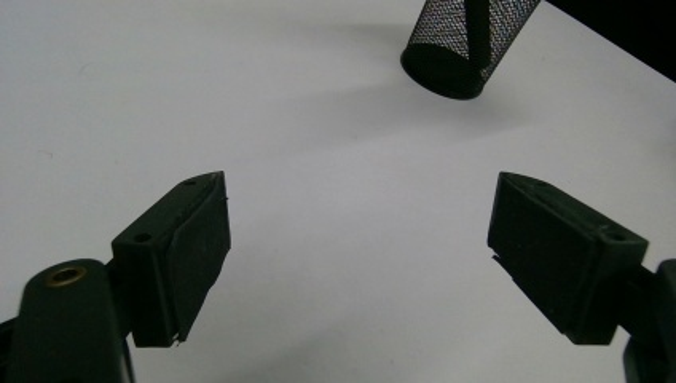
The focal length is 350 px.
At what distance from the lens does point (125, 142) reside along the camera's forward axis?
0.185 meters

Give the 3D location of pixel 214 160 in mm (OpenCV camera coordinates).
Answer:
(-69, -18, 194)

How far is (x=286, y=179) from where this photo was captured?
19.9cm

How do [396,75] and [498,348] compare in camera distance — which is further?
[396,75]

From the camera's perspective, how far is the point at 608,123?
35.5 cm

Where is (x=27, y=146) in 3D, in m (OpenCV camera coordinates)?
(-0.153, -0.023, 0.169)

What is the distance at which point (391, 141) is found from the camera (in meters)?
0.245

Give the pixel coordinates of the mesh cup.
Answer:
(466,43)

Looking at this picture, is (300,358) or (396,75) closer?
(300,358)

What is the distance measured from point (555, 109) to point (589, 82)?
120mm

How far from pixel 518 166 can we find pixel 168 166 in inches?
9.62

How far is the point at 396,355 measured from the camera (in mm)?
152

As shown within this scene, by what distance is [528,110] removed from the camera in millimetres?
329

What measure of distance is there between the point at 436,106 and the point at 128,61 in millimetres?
230

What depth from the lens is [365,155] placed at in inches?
9.01

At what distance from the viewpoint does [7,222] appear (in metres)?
0.144

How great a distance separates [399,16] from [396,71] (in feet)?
0.397
